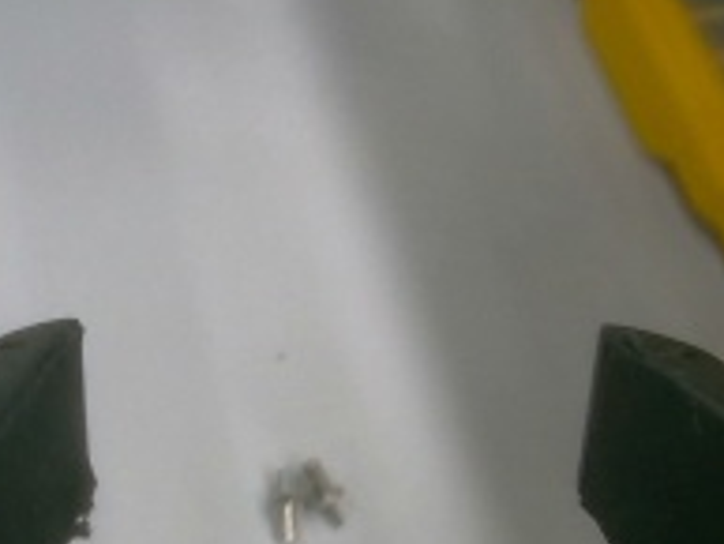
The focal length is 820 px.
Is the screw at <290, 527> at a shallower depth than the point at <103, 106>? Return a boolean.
True

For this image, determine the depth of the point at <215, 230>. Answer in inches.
8.5

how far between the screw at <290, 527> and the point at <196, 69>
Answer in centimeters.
13.2

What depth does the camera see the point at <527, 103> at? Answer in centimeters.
25.8

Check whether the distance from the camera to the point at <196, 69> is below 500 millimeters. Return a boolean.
True

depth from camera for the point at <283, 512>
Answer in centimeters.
19.0

